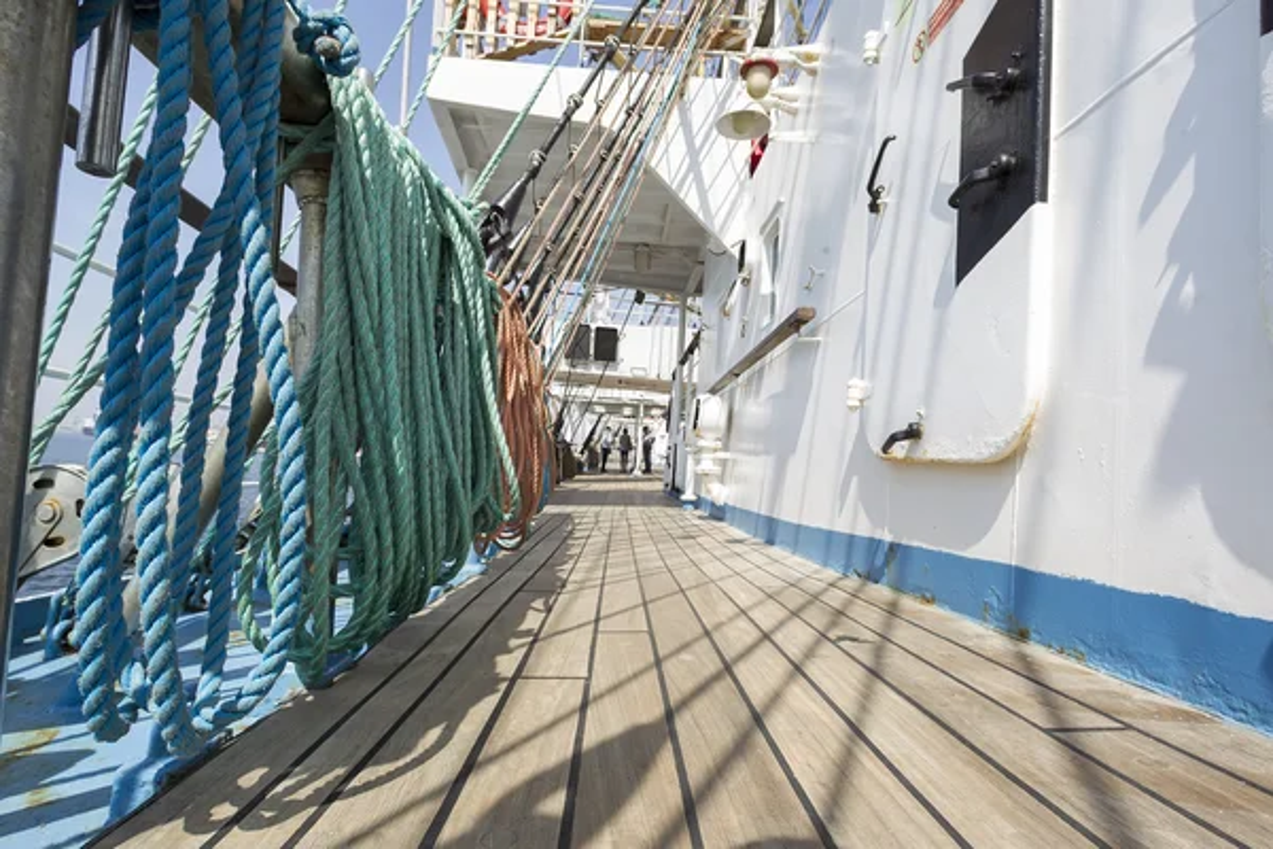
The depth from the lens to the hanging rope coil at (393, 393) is 158.3 centimeters.
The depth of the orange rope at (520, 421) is 251.2 centimeters.
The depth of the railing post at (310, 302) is 161.4 centimeters.
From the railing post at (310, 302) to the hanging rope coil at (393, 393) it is 24.0 centimeters.
